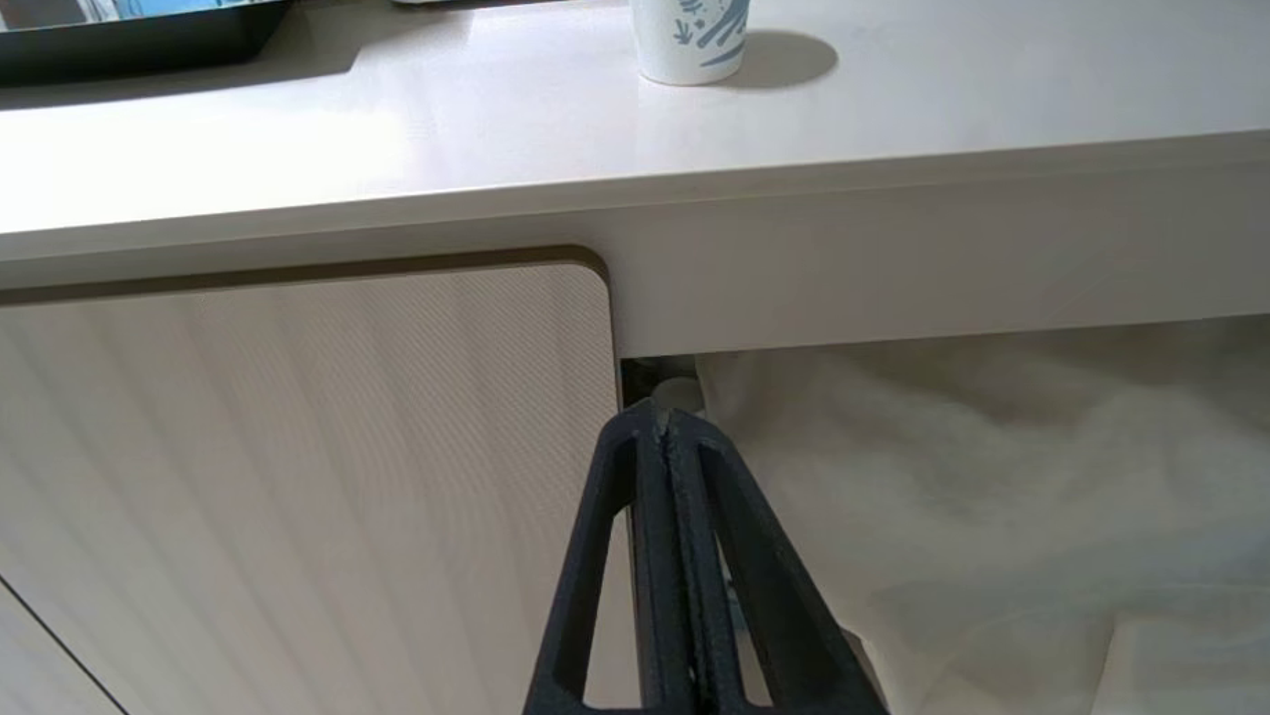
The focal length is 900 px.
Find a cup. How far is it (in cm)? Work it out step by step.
Position in the image: (690, 43)
Opposite edges: (635, 25), (745, 25)
Apparent size = 745 − 635 = 110 px
Real size ≈ 5.3 cm
Depth = focal length × real size / apparent size = 900 × 5.3 / 110 = 43.4 cm
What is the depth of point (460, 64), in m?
0.488
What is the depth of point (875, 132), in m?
0.398
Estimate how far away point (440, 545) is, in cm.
55.2
